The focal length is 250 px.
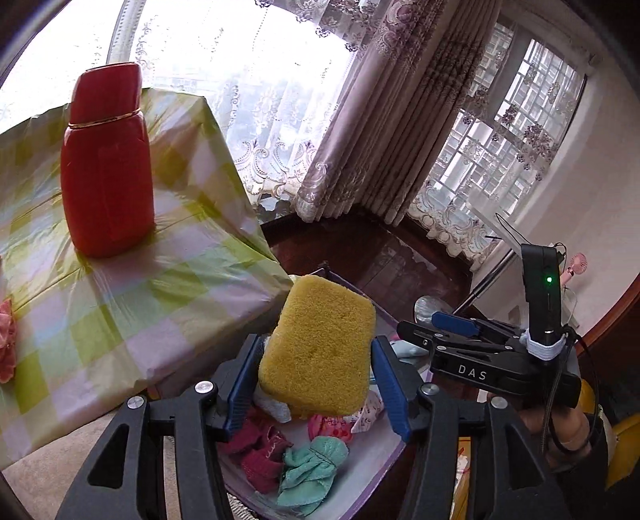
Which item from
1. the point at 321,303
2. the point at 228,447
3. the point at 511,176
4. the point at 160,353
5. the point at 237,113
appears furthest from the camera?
the point at 511,176

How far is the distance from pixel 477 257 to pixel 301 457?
6.150 ft

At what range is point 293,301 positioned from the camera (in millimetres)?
112

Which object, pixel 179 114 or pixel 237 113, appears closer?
pixel 179 114

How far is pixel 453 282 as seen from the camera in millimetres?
1810

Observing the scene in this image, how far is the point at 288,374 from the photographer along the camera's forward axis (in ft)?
0.304

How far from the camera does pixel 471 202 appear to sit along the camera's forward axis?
0.722 meters

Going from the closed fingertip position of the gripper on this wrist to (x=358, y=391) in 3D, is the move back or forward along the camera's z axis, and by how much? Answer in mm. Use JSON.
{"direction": "back", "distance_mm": 32}

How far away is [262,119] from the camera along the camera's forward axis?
32.89 inches

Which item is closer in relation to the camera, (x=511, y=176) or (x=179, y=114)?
(x=179, y=114)

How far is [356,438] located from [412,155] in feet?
5.207

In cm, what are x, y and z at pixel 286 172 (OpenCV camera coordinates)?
(-15.0, -54.8, 122.5)

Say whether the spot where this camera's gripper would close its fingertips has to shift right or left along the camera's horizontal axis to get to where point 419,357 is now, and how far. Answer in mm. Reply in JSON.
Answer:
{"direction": "right", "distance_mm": 93}

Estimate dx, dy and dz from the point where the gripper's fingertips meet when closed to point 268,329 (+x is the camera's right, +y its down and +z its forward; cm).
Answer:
(-6.7, 4.4, 21.8)

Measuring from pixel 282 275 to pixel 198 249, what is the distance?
11.4cm

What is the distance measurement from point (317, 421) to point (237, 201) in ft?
1.090

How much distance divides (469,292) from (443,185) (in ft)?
2.820

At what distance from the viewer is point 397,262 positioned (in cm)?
170.5

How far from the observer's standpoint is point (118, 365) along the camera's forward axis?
0.529ft

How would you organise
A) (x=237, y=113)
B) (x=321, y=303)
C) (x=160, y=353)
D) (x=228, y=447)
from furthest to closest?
(x=237, y=113)
(x=228, y=447)
(x=160, y=353)
(x=321, y=303)

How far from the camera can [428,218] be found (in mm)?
1720

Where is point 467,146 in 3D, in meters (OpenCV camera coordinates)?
(1.095, -0.928, 1.342)

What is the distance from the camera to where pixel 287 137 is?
3.358 feet

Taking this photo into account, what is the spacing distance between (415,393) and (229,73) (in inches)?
35.65

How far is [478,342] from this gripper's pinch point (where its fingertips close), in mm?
119

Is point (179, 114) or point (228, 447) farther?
point (179, 114)

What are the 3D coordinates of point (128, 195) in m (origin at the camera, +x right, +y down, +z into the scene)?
(-0.201, -0.086, 0.199)
